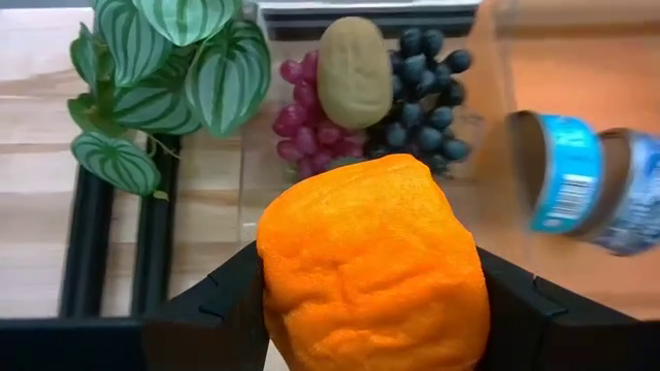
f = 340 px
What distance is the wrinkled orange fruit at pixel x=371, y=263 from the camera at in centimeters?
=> 7.5 cm
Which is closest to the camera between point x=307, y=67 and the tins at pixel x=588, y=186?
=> the tins at pixel x=588, y=186
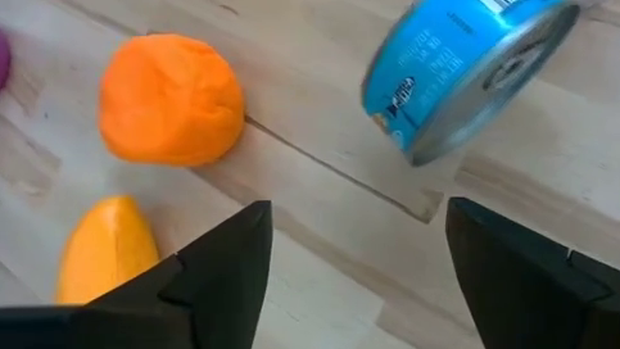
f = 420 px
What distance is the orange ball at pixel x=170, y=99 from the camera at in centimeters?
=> 20.2 cm
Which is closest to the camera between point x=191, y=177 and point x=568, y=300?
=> point x=568, y=300
